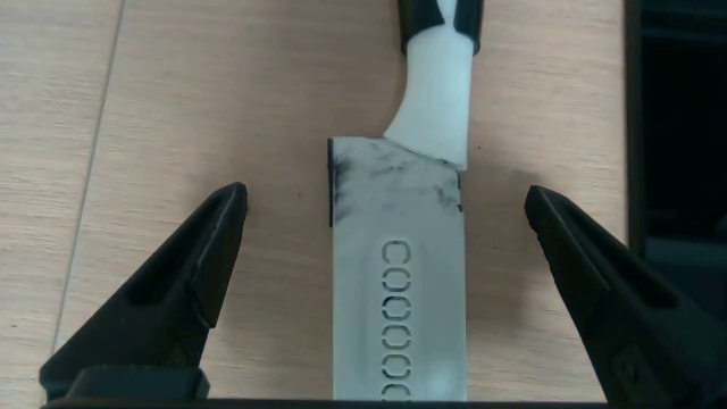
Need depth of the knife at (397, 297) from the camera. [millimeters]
124 millimeters
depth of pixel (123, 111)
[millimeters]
150 millimeters
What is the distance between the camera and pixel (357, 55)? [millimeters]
155 millimeters
